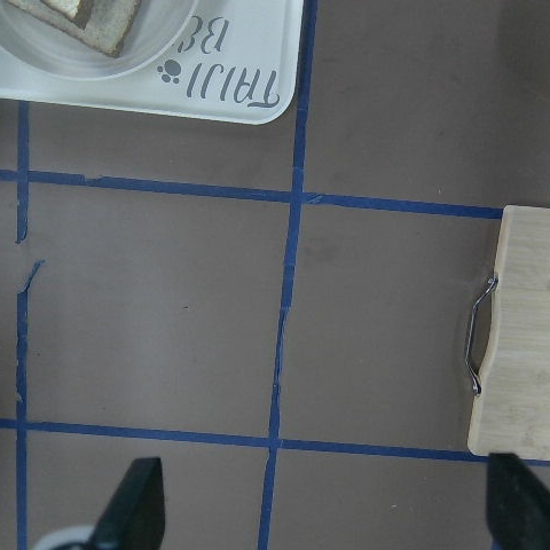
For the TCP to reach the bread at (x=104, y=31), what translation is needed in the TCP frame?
155 millimeters to the left, 222 millimeters up, 292 millimeters forward
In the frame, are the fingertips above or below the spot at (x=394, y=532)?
above
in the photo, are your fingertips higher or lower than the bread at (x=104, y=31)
lower
